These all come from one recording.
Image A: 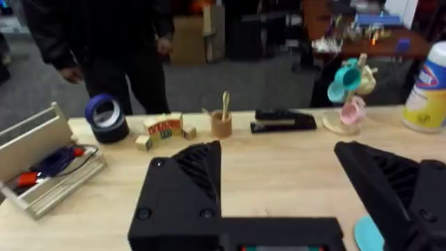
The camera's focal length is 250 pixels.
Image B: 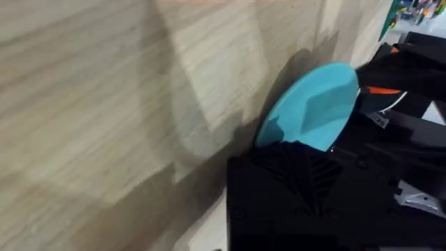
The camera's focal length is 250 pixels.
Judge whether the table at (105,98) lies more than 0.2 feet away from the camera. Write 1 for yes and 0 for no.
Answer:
1
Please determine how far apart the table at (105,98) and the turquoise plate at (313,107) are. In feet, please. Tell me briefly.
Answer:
Approximately 0.5 feet.
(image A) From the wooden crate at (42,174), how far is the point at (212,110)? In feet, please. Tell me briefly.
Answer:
About 6.2 feet, straight-line.
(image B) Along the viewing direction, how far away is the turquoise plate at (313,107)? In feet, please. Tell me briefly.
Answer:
Roughly 0.6 feet.
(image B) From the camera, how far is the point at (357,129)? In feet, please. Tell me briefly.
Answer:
Its depth is about 6.5 feet.
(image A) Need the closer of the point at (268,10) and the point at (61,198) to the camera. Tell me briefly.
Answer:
The point at (61,198) is closer to the camera.
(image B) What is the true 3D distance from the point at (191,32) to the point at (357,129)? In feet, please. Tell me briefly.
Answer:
~7.2 feet
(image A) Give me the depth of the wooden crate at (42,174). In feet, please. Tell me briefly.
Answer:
Around 1.9 feet.
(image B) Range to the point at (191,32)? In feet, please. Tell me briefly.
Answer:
Approximately 0.3 feet.
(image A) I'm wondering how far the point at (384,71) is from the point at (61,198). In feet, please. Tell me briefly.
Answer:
10.8 feet
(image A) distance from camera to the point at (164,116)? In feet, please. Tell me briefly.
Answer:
I'd estimate 2.3 feet.
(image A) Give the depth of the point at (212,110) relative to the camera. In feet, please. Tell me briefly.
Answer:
Around 7.9 feet.
